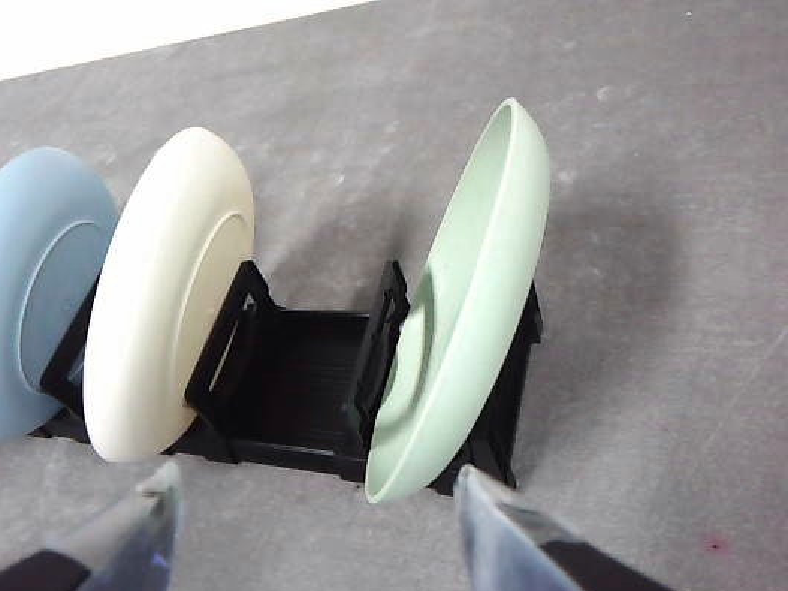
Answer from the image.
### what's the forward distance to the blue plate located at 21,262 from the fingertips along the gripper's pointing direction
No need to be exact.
0.28 meters

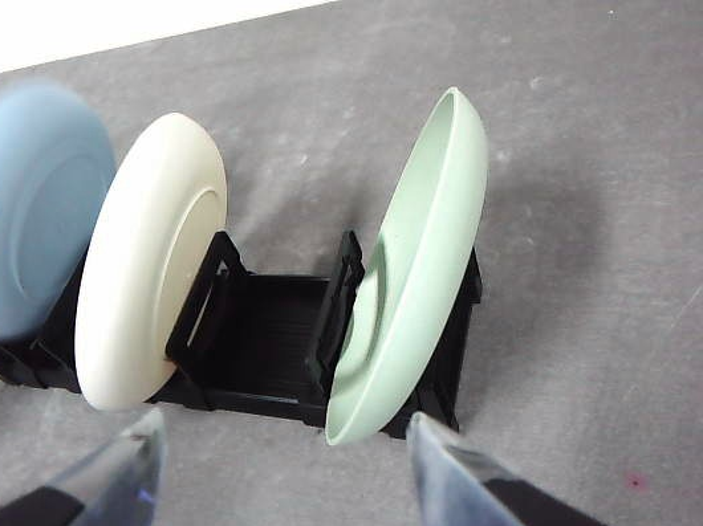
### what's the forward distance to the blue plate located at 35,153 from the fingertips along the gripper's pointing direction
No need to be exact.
0.27 meters

